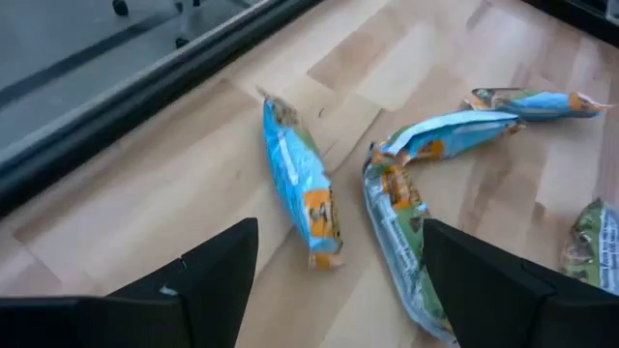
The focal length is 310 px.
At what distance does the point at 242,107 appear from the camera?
9.69 inches

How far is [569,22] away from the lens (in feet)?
1.350

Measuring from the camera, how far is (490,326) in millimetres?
71

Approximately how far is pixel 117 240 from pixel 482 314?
18.7cm

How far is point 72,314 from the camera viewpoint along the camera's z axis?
0.114 feet

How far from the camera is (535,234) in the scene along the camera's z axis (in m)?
0.234

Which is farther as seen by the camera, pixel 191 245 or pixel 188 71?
pixel 188 71

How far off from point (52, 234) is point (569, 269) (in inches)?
12.97

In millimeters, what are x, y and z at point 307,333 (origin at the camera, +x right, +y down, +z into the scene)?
(-3, 87, 174)

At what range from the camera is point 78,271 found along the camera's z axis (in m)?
0.169

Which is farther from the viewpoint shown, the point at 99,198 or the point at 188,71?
the point at 188,71

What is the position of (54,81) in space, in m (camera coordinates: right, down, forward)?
(-1.036, -0.384, 1.246)

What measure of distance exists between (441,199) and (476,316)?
0.557 feet

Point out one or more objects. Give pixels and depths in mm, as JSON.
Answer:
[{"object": "blue bar", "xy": [302, 184], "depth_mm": 193}]

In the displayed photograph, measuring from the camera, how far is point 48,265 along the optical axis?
0.168 meters

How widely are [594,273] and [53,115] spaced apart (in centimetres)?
153.9

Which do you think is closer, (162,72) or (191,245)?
(191,245)

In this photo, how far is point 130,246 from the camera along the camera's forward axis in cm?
18.0
